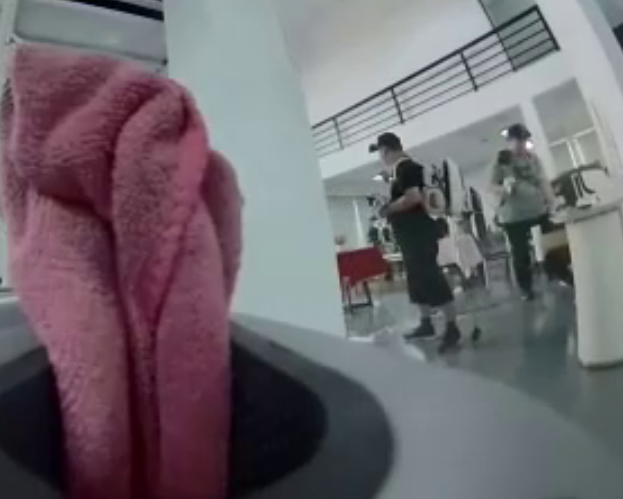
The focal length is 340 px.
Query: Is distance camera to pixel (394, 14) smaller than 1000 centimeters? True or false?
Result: true
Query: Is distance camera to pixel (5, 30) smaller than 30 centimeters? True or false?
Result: false
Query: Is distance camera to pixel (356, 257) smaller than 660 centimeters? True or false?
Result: true
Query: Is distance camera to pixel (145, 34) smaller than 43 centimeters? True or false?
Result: false
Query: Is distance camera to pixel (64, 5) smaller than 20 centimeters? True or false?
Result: false
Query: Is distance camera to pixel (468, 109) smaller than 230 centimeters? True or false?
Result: false
